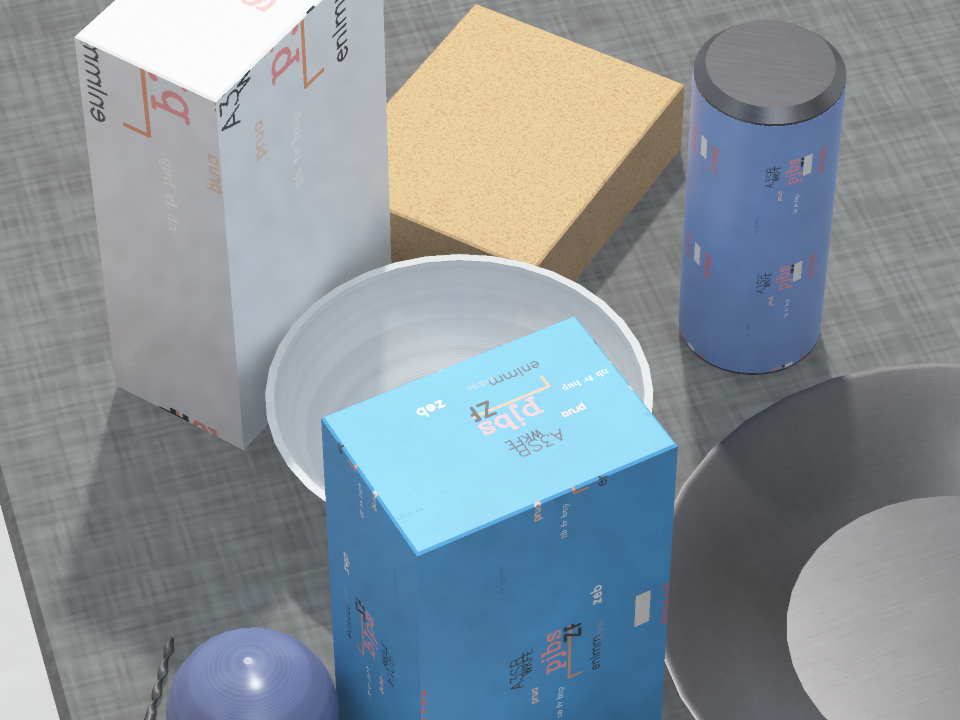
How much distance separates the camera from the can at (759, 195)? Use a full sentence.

From the viewpoint of this photo, the can at (759, 195) is 117.3 cm away.

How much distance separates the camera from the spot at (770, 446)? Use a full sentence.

From the viewpoint of this photo, the spot at (770, 446) is 119.6 cm away.

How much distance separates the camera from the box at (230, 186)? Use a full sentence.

From the viewpoint of this photo, the box at (230, 186) is 112.7 cm away.

